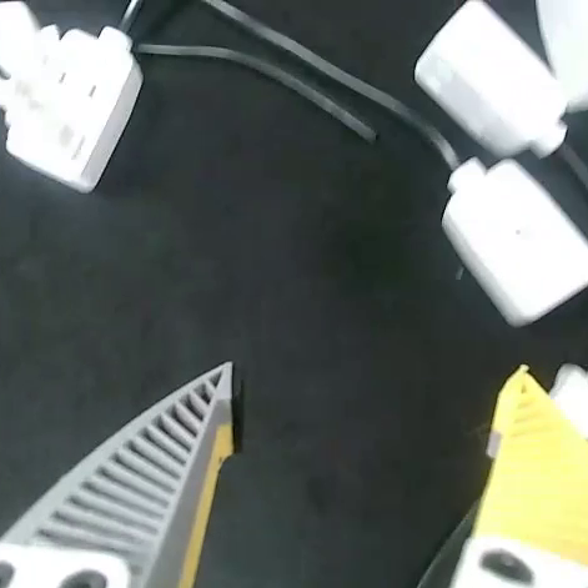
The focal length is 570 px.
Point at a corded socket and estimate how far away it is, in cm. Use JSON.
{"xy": [528, 256], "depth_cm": 19.3}
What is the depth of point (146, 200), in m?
0.216
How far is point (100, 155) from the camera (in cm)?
20.7
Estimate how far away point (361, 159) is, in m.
0.216
